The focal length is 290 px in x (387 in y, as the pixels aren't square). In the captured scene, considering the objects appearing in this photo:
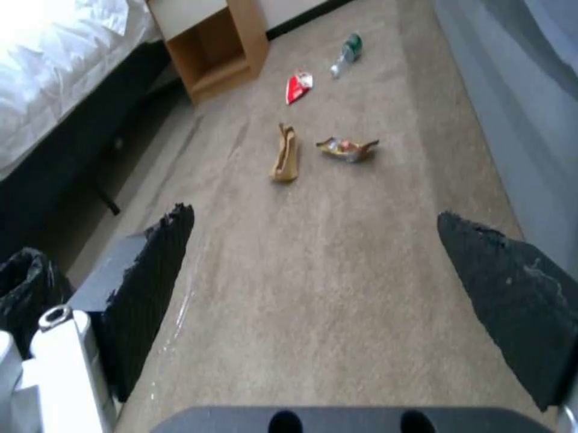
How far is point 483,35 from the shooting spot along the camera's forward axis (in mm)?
490

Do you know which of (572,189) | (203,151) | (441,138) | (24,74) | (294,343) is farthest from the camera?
(203,151)

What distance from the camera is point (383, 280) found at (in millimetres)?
557

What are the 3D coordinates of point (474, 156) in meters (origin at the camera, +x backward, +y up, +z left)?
(-0.637, 0.100, -0.406)

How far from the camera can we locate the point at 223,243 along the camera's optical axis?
81.8 centimetres

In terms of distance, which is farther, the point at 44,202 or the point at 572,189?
the point at 44,202

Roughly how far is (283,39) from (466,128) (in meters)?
1.236

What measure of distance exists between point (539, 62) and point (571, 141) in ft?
0.281

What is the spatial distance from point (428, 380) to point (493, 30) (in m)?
0.410

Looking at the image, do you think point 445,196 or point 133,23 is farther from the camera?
point 133,23

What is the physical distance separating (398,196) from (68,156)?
1.100 metres

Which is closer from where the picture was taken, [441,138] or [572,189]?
[572,189]

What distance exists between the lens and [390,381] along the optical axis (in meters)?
0.452

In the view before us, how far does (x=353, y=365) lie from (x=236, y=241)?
423mm

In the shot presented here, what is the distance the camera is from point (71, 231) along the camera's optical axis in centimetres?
129.4

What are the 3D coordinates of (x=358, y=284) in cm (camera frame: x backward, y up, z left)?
(-57.4, -10.0, -13.5)

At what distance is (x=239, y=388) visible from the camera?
547 millimetres

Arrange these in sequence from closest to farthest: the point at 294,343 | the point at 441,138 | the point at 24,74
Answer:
the point at 294,343, the point at 441,138, the point at 24,74

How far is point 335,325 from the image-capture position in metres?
0.544

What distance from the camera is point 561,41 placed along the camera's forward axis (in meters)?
0.286

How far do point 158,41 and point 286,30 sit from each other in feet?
2.333

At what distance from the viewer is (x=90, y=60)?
111.4 cm

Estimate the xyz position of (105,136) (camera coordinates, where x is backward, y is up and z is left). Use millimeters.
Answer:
(-1182, 244, 754)
